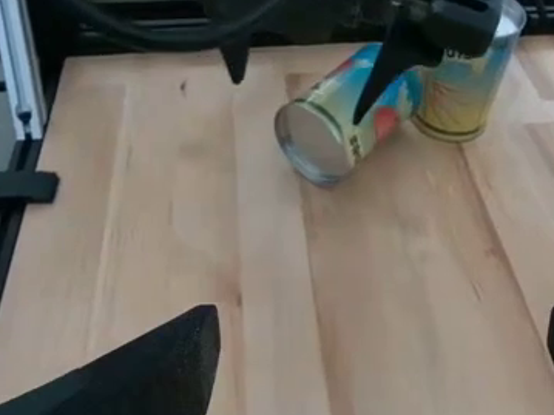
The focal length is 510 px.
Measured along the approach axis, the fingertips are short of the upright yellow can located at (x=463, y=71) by 0.289 m.
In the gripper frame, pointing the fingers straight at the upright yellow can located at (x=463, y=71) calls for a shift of 0.074 m to the right and 0.041 m up.
